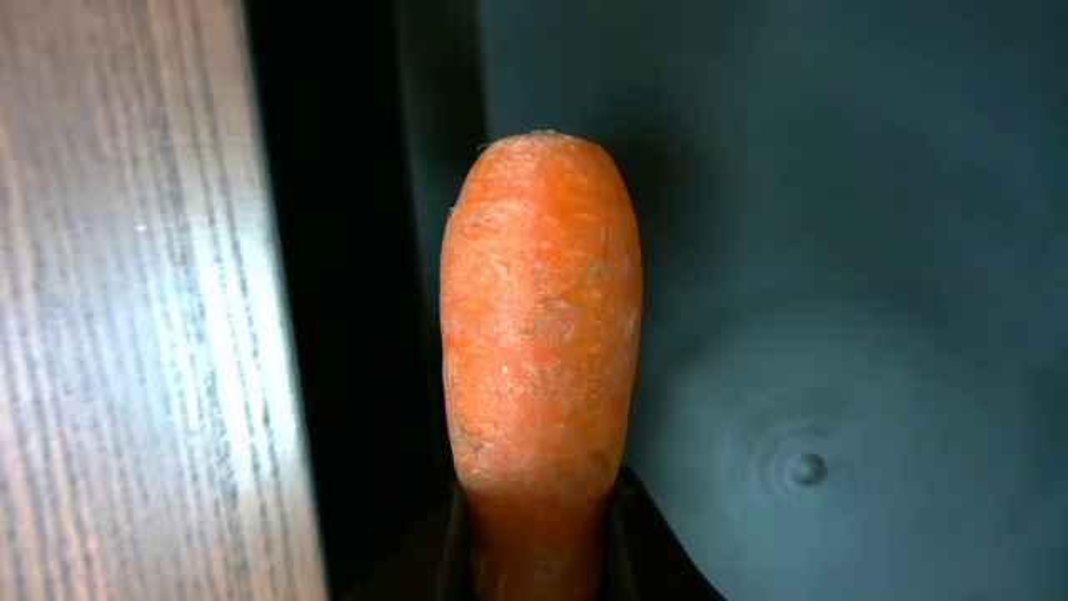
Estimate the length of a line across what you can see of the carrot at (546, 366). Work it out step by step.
Physical span: about 2.7 cm
Edge pixels: (443, 366), (634, 366)
Span in pixels = 634 - 443 = 191 px
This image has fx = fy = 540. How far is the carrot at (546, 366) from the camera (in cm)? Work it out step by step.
Depth = focal length * physical span / span in pixels = 540 * 2.7 / 191 = 7.6 cm
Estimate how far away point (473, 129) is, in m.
0.113
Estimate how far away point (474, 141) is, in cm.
11.3
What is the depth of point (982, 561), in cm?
12.1
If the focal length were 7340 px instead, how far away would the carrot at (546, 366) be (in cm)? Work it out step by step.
Depth = focal length * physical span / span in pixels = 7340 * 2.7 / 191 = 103.8 cm
